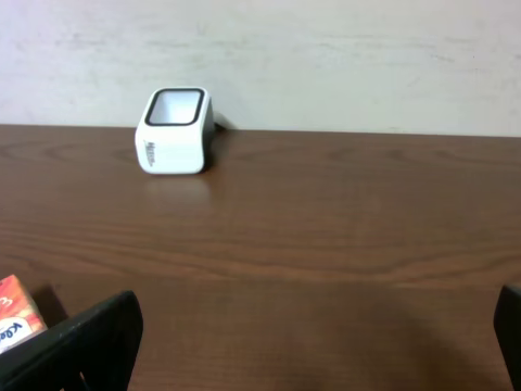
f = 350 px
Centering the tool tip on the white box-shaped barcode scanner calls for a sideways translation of 0.178 meters to the left.
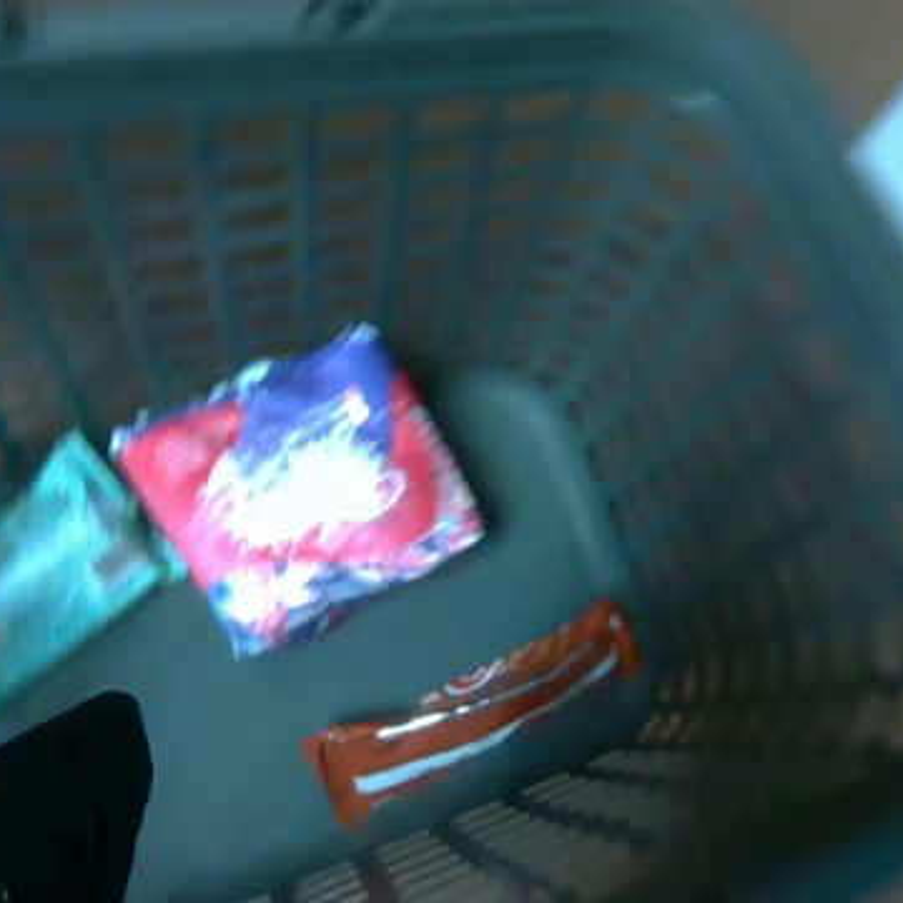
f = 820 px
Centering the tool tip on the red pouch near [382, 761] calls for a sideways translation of 0.073 meters to the left.
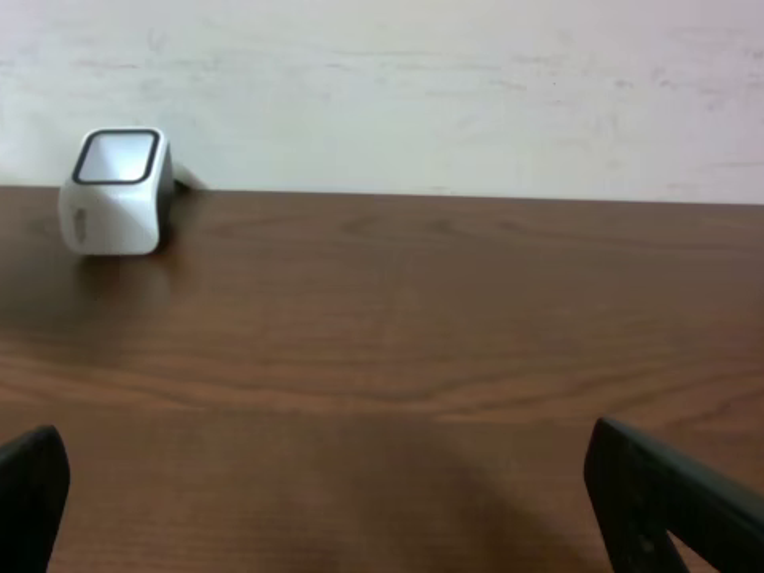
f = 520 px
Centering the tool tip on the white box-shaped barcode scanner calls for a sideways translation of 0.178 meters to the left.
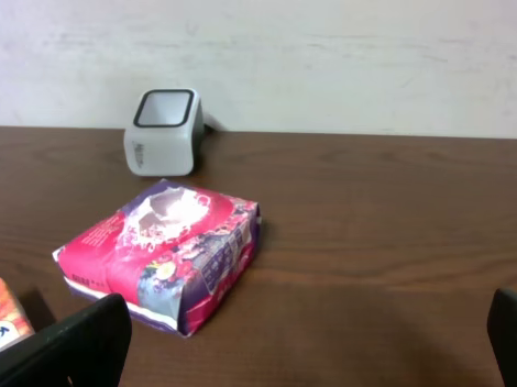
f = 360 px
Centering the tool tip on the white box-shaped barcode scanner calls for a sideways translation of 0.178 meters to the left.
